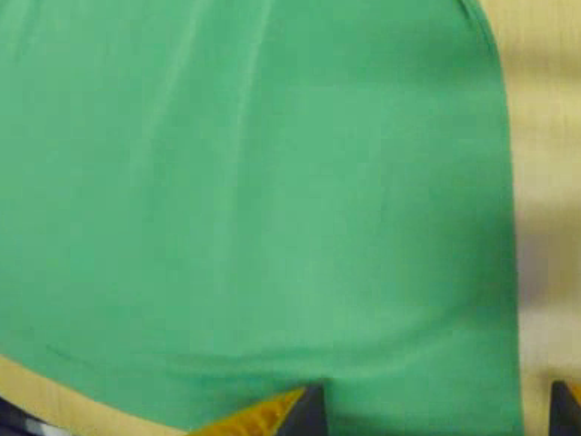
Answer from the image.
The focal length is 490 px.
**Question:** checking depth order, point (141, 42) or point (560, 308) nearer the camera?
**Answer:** Weighing point (141, 42) against point (560, 308) for camera distance, the nearer is point (560, 308).

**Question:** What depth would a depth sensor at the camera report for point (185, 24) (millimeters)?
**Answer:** Point (185, 24) lies at roughly 190 millimetres from the camera.

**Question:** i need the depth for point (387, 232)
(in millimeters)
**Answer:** Relative to the camera, point (387, 232) sits at a depth of 153 millimetres.

